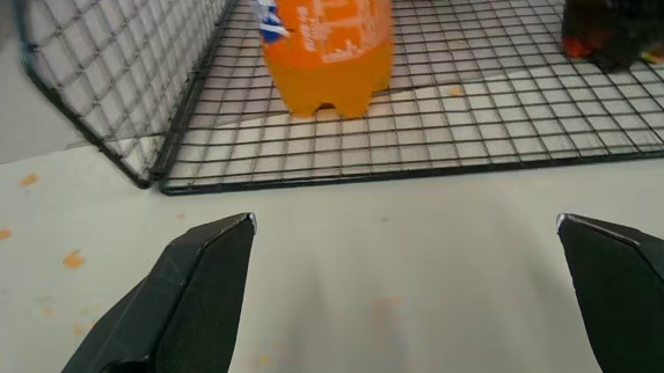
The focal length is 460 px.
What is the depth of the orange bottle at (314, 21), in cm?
19.2
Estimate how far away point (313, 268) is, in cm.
16.5
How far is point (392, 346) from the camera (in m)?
0.141
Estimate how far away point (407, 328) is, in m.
0.145
